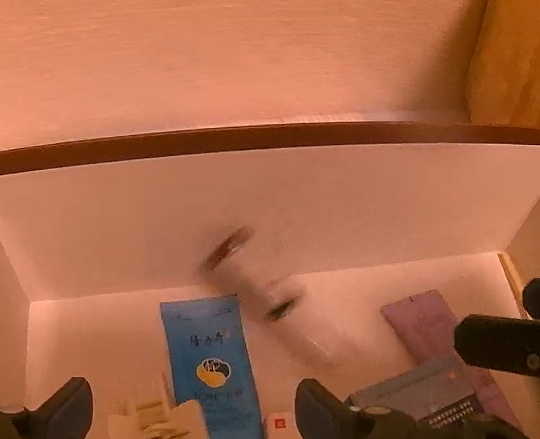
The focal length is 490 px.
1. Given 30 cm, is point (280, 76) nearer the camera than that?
No
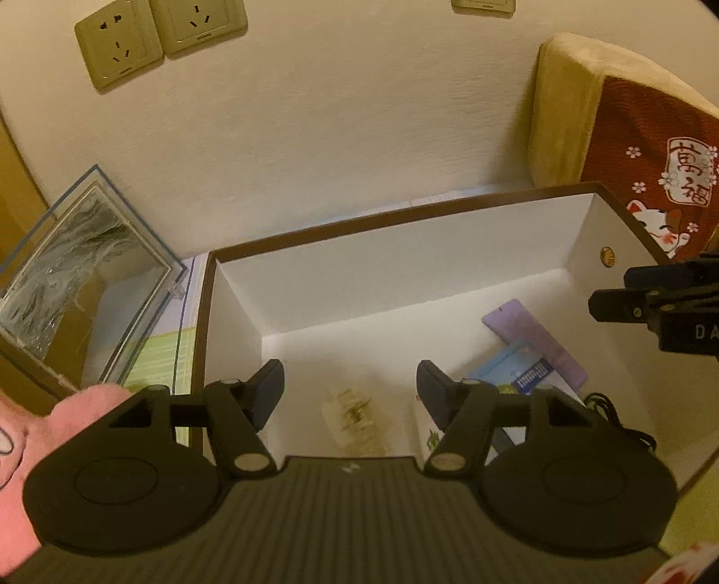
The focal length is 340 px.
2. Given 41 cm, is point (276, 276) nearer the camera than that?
Yes
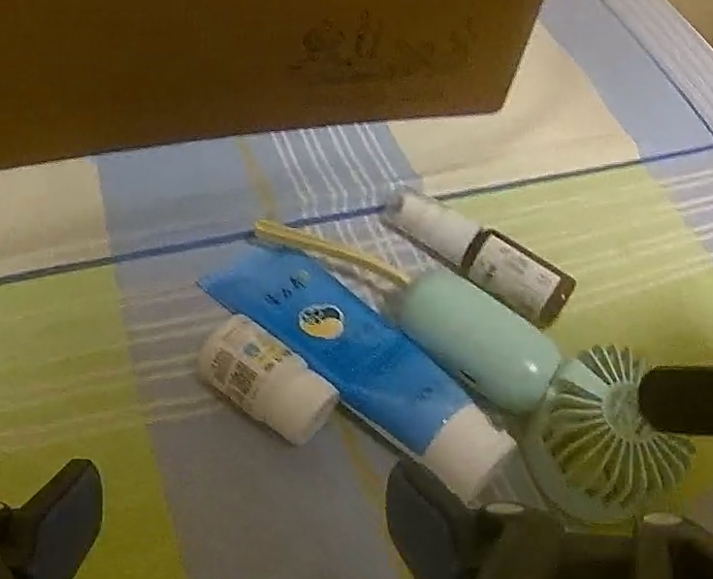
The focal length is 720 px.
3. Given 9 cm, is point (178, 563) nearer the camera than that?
No
